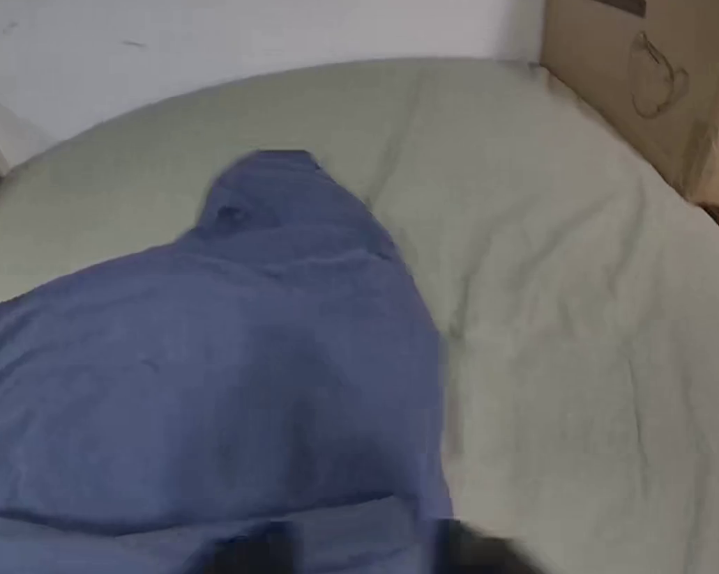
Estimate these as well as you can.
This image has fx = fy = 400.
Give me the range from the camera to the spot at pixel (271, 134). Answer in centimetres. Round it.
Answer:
Its depth is about 55 centimetres.
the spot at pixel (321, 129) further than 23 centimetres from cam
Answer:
yes
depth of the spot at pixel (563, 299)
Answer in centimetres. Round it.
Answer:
It's about 28 centimetres away.
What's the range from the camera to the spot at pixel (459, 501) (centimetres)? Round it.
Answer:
19 centimetres or so.
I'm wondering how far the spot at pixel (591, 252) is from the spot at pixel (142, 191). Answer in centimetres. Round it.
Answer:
The distance is about 54 centimetres.
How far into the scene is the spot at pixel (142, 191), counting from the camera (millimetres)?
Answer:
489 millimetres, roughly.
